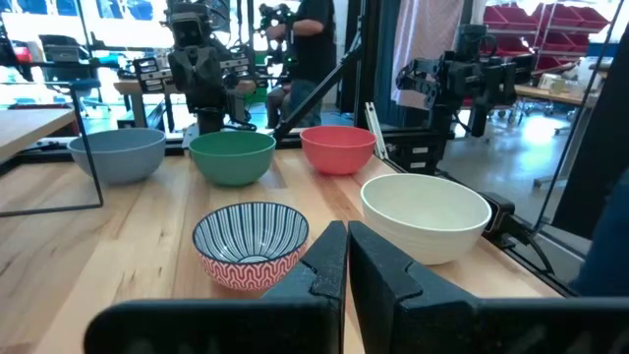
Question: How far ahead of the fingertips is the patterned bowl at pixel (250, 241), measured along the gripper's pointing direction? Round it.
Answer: approx. 24 cm

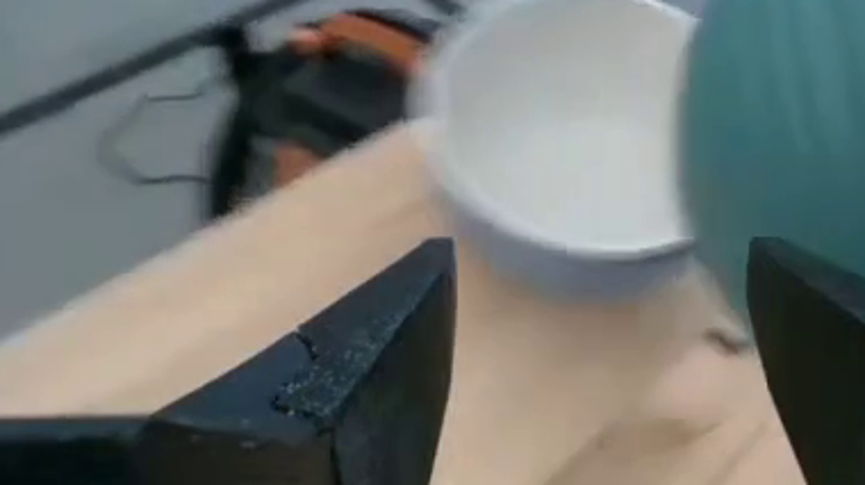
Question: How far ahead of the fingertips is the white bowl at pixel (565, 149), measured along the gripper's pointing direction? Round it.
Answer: approx. 26 cm

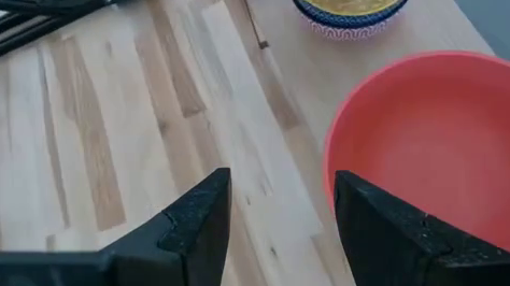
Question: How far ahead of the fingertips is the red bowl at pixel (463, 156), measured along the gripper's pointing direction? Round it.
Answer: approx. 13 cm

